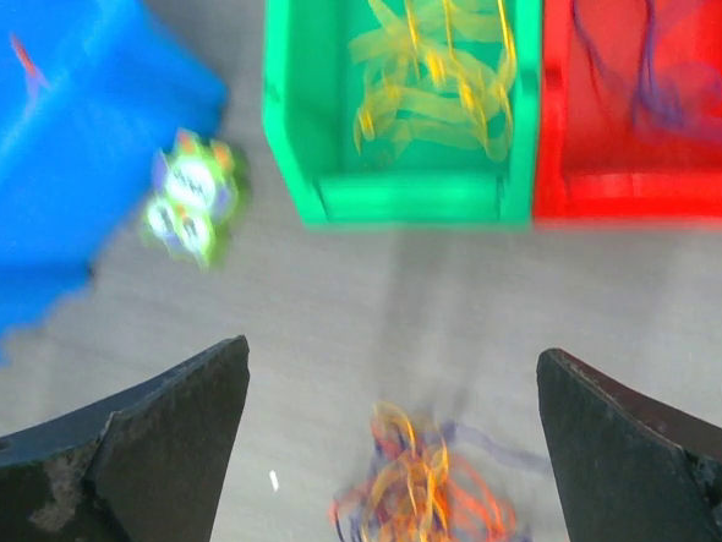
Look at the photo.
Query: In the camera image, does the green owl toy fail to be on the gripper's left? Answer in JSON.
Result: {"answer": "no"}
Query: To approach the green owl toy from its side facing toward the gripper, should you come in from the right or left, in the camera's view? Answer in JSON.
Result: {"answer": "right"}
